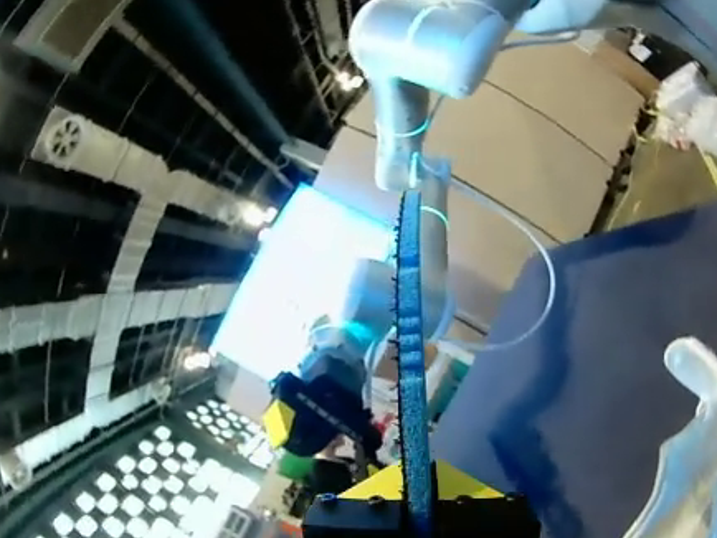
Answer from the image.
estimated depth of the insole at 412,403 - 0.3 feet.
camera-to-point at 504,180 distance - 7.0 feet.
lens-to-point at 121,324 distance - 15.7 feet.
